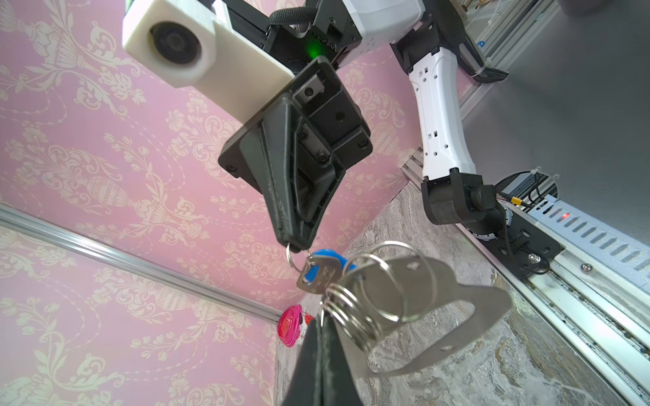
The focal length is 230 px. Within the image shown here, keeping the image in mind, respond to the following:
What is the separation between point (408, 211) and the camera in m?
0.592

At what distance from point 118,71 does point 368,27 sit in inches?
22.14

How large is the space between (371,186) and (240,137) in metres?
0.602

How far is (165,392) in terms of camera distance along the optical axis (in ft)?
1.903

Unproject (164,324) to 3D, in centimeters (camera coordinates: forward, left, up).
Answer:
(68.0, 47.2, -35.1)

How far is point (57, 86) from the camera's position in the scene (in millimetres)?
505

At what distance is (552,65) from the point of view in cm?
44.6

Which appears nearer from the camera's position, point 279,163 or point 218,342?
point 279,163

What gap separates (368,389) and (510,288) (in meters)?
0.321

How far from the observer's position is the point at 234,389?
2.224ft

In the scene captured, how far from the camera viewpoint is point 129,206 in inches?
25.83

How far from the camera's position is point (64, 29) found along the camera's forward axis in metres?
0.463

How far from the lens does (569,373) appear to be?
26.4cm

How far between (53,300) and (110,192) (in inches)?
10.77

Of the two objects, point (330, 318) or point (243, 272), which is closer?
point (330, 318)

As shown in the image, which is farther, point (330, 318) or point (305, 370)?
point (330, 318)

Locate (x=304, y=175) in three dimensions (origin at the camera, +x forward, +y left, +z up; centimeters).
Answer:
(16.0, 1.2, 1.6)
